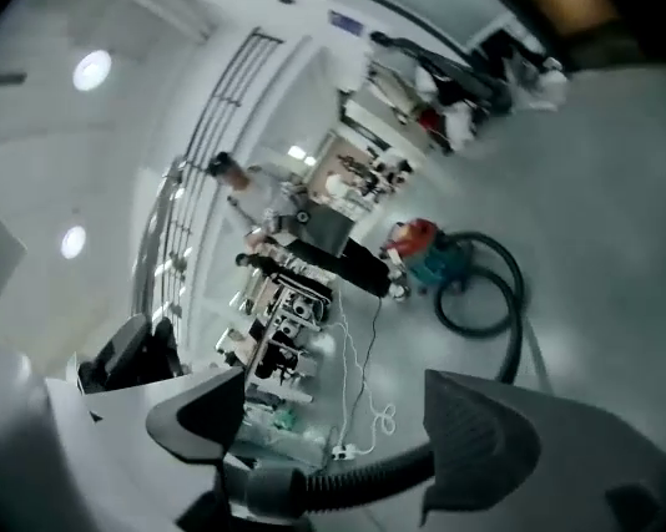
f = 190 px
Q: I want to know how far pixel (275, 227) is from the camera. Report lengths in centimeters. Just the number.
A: 111.8
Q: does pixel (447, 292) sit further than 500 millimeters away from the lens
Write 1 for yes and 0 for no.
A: 1
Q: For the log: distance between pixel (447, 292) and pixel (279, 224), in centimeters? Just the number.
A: 110.4
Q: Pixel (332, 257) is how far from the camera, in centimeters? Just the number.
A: 140.1
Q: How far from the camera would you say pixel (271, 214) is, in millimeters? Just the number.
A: 1126
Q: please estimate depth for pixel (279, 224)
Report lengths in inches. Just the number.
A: 45.1
